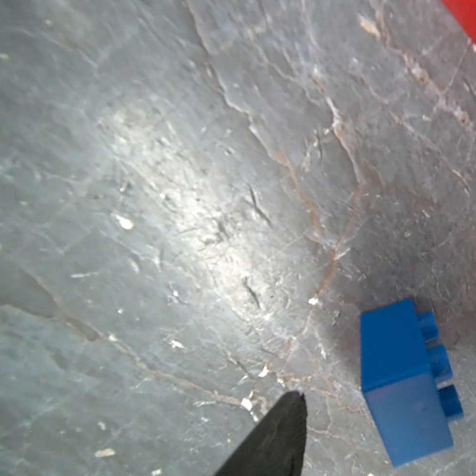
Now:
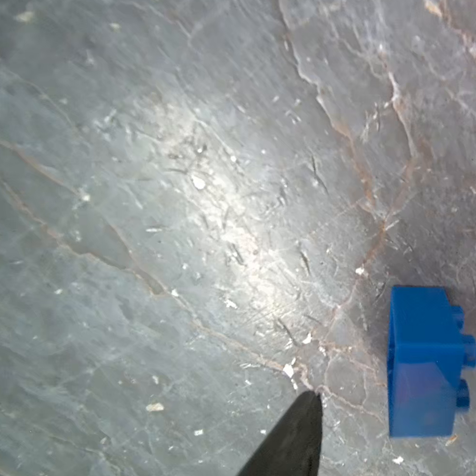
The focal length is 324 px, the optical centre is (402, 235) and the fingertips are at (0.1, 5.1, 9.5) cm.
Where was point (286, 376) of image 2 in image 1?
[245, 409]
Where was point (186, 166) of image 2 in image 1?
[109, 206]
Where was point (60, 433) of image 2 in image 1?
out of view
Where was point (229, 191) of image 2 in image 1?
[161, 230]
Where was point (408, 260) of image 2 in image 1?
[363, 287]
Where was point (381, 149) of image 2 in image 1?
[324, 177]
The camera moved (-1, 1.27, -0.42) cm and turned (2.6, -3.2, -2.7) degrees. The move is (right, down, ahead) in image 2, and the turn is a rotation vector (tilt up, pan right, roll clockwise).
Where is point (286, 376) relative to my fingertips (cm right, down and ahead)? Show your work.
Match in image 1: (245, 409)
Lens distortion: small
Without the rotation = (245, 409) rotated by (-2.6, 3.2, 2.7) degrees = (255, 416)
Parallax in y = 416 - 376 = 40 px
Pixels from centre = 416 - 235 = 181 px
Depth = (focal length * move down - pixels from centre * move ahead) / parallax = (324 * 1.27 - 181 * (-0.42)) / 40 = (411.48 - (-76.02)) / 40 = 487.5 / 40 = 12.2 cm
Right of the camera ≈ -4.4 cm
Down from the camera ≈ 5.0 cm
From the fingertips = (right, down, depth) - fingertips = (-4.4, 5.0, 12.2) - (0.1, 5.1, 9.5) = (-4.5, -0.1, 2.7) cm
Would the fingertips close on that exact spot? no
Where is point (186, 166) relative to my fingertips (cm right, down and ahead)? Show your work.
Match in image 1: (109, 206)
Lens distortion: small
Without the rotation = (109, 206) rotated by (-2.6, 3.2, 2.7) degrees = (143, 209)
Parallax in x = 143 - 186 = -43 px
Pixels from centre = 143 - 402 = -259 px
Depth = (focal length * move right - pixels from centre * move ahead) / parallax = (324 * (-1) - (-259) * (-0.42)) / (-43) = (-324 - 108.78) / (-43) = -432.78 / (-43) = 10.1 cm
Right of the camera ≈ -6.8 cm
Down from the camera ≈ -2.0 cm
From the fingertips = (right, down, depth) - fingertips = (-6.8, -2.0, 10.1) - (0.1, 5.1, 9.5) = (-6.9, -7.1, 0.6) cm
Would the fingertips close on that exact spot? no
